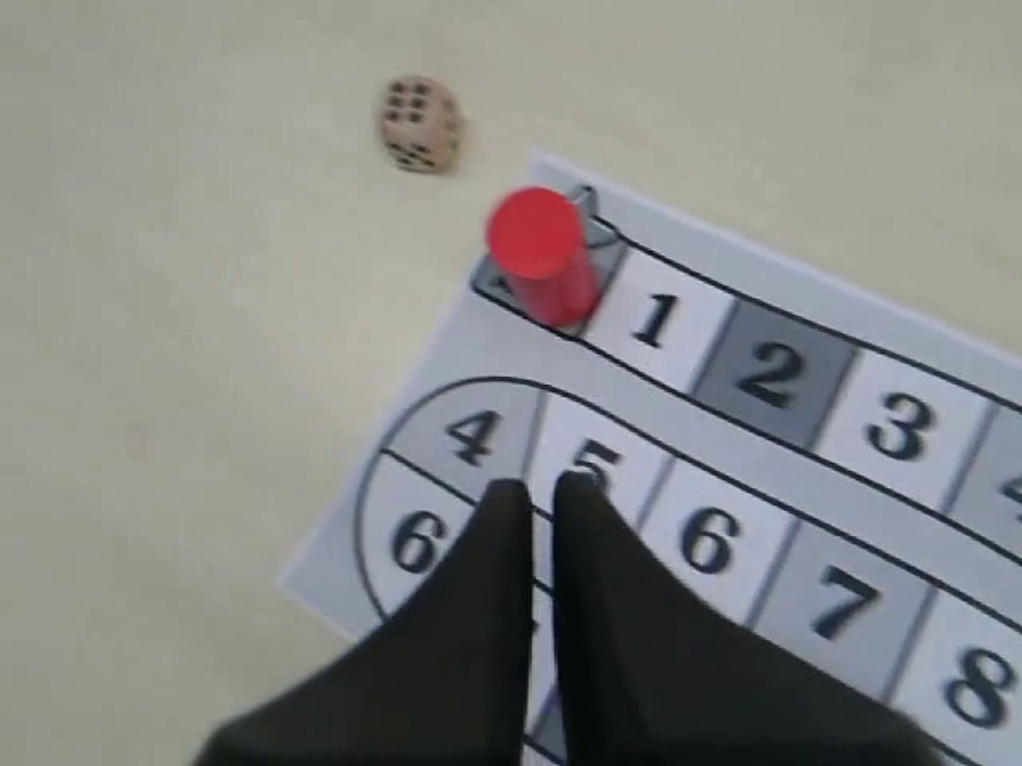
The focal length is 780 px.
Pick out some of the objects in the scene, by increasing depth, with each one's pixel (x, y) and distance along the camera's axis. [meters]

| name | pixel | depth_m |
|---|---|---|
| red cylinder | [535, 236] | 0.268 |
| wooden die | [419, 120] | 0.324 |

